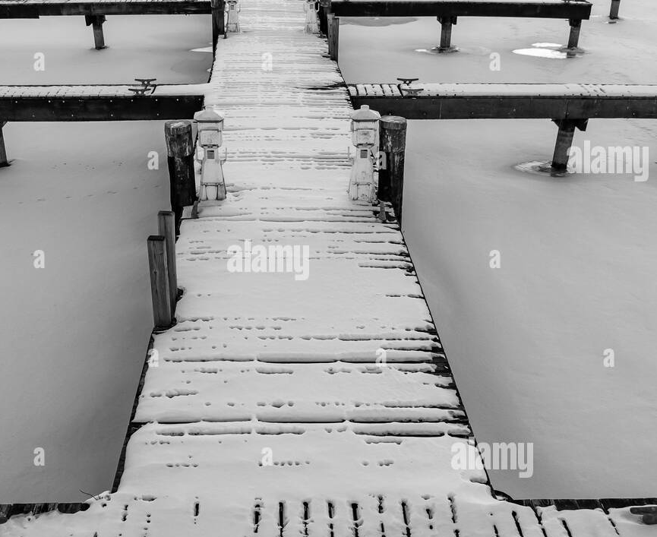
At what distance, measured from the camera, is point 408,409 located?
3.90 metres

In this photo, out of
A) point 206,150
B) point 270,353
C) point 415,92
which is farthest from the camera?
point 415,92

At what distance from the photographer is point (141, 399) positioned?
388 cm

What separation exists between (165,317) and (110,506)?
1450 millimetres

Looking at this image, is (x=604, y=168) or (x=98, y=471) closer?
(x=98, y=471)

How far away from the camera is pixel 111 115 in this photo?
7779mm

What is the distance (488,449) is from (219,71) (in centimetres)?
636

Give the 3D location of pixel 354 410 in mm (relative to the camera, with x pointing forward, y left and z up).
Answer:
(3861, -136, -768)

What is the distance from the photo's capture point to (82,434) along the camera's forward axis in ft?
15.3

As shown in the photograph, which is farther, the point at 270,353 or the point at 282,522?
the point at 270,353

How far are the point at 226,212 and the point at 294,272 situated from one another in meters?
1.10

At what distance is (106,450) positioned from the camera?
179 inches

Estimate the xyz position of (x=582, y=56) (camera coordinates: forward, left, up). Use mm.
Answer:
(13936, -4704, 3933)

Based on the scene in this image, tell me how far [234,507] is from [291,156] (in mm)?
4292

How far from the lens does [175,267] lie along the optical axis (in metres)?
4.59

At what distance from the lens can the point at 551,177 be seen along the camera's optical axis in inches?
351

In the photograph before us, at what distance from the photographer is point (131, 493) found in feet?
10.8

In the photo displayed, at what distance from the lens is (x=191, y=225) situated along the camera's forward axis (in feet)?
18.7

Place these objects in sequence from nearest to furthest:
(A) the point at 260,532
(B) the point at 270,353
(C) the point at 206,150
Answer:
(A) the point at 260,532
(B) the point at 270,353
(C) the point at 206,150

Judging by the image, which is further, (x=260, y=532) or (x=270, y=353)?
(x=270, y=353)

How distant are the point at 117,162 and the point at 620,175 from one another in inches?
244

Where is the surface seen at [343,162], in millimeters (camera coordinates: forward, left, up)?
(6816, -134, 998)

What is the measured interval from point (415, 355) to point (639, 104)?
17.5 feet
